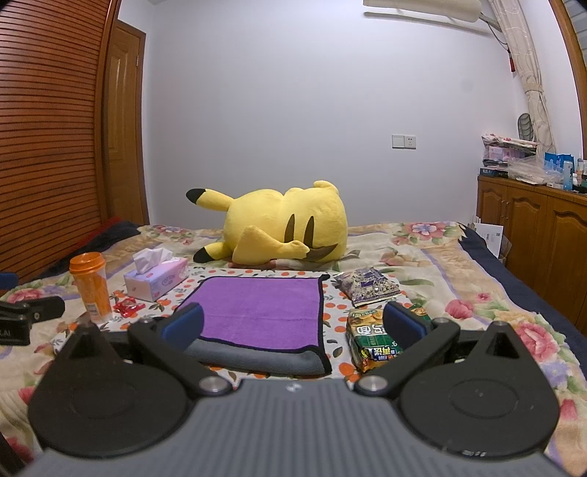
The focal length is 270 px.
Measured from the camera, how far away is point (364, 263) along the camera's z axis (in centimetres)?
77.6

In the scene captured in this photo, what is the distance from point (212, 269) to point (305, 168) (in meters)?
1.21

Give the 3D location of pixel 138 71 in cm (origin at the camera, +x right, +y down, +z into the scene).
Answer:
(-125.8, -136.2, 159.2)

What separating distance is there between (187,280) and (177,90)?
5.726 feet

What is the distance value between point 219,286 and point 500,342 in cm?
60.1

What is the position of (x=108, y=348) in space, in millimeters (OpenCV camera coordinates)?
(-55, 32, 62)

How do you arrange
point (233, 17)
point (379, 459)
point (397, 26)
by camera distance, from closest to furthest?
point (379, 459) → point (397, 26) → point (233, 17)

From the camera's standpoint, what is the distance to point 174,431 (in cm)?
3.8

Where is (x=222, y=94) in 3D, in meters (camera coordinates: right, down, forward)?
(-0.515, -1.036, 1.678)

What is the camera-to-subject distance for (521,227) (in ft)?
3.59

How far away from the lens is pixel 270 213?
2.567ft

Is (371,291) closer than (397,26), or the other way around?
(371,291)

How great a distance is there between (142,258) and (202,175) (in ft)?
4.82

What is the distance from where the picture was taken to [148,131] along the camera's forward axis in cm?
181.9

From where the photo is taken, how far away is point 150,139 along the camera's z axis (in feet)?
6.02

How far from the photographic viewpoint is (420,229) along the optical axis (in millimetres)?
1009

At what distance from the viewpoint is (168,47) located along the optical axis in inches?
63.00

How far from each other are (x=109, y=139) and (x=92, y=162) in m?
0.85

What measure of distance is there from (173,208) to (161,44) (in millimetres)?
1427

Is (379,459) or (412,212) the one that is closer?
(379,459)

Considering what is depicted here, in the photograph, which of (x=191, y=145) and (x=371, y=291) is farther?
(x=191, y=145)

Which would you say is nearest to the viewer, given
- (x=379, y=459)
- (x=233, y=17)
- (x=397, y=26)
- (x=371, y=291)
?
(x=379, y=459)

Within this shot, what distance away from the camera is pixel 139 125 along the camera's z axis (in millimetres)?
1746
